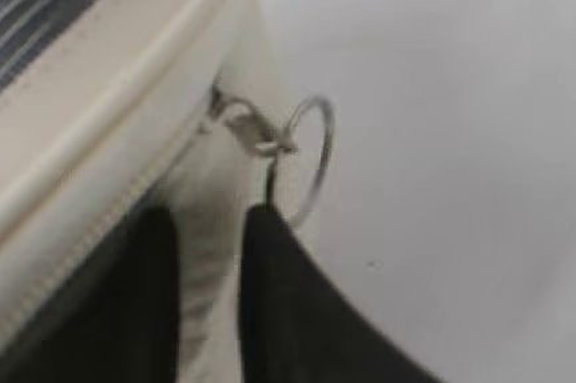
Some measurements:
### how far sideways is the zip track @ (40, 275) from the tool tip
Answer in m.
left: 0.023 meters

